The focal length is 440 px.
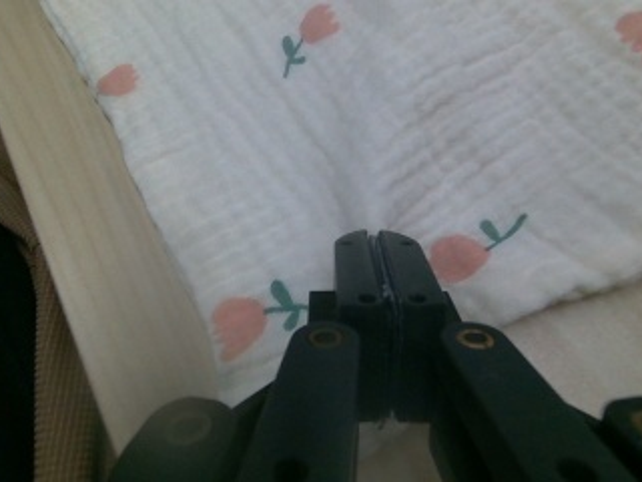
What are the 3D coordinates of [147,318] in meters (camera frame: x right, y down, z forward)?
(-0.048, 0.022, 0.123)

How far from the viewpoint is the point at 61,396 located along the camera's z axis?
18.3 cm

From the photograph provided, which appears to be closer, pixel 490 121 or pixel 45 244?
pixel 490 121

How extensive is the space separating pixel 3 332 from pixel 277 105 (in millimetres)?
170

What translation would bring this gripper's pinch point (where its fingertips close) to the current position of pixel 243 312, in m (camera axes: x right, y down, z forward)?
(-0.032, 0.010, 0.001)

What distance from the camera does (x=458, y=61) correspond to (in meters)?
0.12

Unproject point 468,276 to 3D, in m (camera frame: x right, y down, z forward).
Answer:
(0.033, 0.008, 0.095)

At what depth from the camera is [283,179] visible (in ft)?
0.37

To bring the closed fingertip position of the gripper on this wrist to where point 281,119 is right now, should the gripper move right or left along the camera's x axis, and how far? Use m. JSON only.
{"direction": "left", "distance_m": 0.023}

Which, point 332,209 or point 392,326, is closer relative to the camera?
point 392,326

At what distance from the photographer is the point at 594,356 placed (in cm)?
10.0

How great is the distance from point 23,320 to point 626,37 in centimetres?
26.1

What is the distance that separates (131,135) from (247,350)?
0.290 ft

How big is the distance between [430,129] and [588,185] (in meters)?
0.04

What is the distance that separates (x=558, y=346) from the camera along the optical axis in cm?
10.2

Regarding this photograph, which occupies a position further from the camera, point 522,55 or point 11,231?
point 11,231

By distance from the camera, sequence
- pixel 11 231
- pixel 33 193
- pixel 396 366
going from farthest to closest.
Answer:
pixel 11 231
pixel 33 193
pixel 396 366

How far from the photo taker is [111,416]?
0.12 m

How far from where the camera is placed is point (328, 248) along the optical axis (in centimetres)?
10.3

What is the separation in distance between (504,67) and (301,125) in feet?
0.19

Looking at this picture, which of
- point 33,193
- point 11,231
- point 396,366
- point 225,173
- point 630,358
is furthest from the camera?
point 11,231

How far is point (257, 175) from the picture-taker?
0.12 metres

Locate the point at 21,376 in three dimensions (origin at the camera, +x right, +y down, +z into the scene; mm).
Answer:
(-129, 59, 190)

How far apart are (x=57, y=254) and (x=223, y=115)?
6.7cm

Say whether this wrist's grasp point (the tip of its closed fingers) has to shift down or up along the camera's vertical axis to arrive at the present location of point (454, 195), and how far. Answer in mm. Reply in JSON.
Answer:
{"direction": "up", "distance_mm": 19}

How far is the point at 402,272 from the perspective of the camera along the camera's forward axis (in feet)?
0.28

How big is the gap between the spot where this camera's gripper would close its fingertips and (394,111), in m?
0.04
